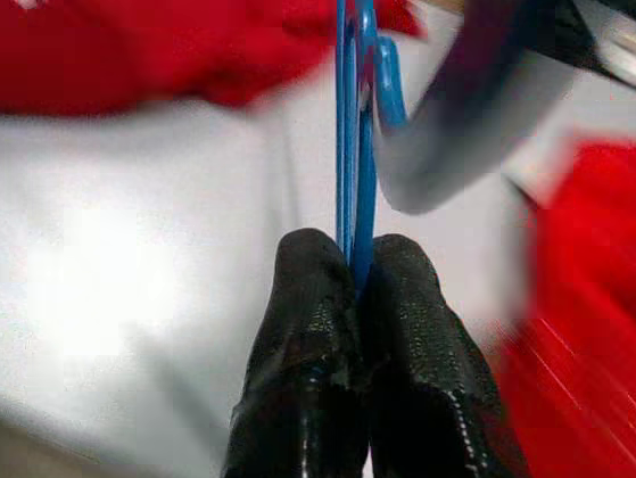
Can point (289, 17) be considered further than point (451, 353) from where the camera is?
Yes

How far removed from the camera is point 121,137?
258 millimetres

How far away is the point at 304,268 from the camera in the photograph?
0.246 feet

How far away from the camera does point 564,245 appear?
0.788ft

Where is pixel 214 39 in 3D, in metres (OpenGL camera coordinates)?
(-0.072, 0.137, -0.313)

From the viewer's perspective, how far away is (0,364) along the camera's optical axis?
0.16 metres

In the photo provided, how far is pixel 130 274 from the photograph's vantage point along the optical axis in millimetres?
197

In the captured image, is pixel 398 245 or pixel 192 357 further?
pixel 192 357

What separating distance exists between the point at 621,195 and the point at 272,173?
22.2 centimetres

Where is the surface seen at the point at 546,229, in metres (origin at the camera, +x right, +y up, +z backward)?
(0.124, 0.005, -0.252)

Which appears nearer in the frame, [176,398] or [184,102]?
[176,398]

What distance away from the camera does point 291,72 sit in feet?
1.22

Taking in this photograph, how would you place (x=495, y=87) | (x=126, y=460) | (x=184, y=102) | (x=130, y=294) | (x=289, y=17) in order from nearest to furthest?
1. (x=495, y=87)
2. (x=126, y=460)
3. (x=130, y=294)
4. (x=184, y=102)
5. (x=289, y=17)

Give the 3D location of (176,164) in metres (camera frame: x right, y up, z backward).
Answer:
(-0.079, 0.042, -0.256)

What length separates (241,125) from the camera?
30.2 centimetres

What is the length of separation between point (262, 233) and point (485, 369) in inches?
7.18

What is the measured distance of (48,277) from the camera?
18.4 centimetres

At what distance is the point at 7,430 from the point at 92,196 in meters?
0.11

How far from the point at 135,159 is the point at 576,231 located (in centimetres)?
24.4

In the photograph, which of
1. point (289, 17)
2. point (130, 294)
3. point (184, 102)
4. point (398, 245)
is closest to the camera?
point (398, 245)

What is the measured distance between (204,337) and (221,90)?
0.657ft

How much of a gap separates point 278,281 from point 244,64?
0.30m

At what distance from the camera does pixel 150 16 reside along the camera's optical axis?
276 millimetres
